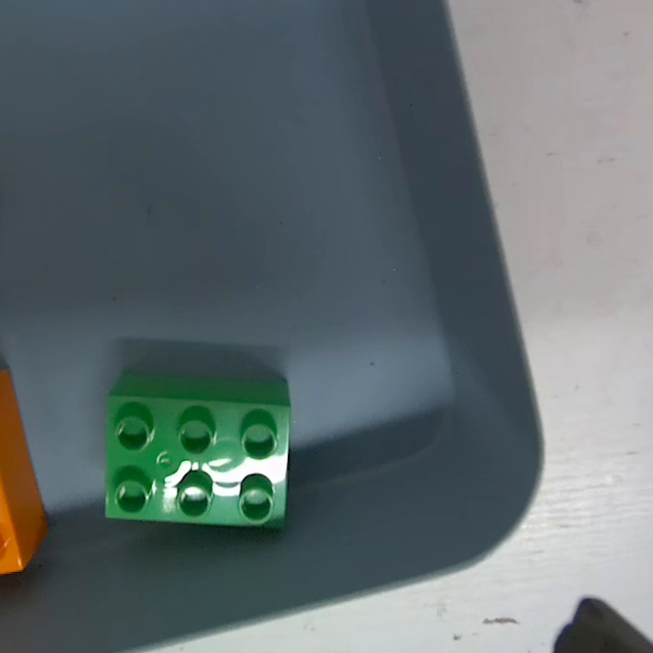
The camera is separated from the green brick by 17 cm.
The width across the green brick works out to 5 cm.
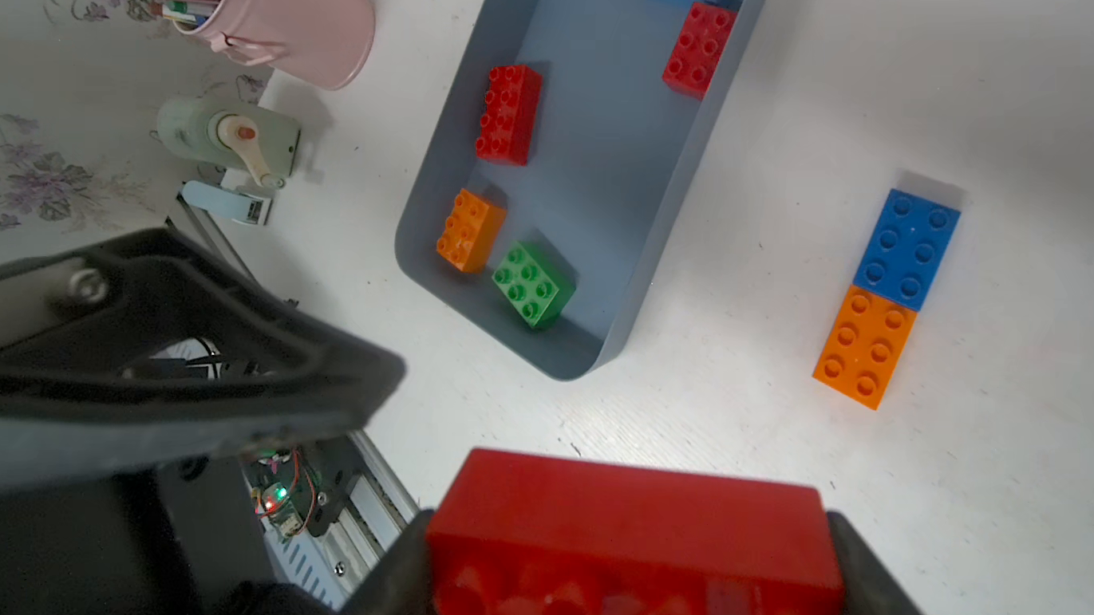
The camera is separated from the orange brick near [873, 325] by 26 cm.
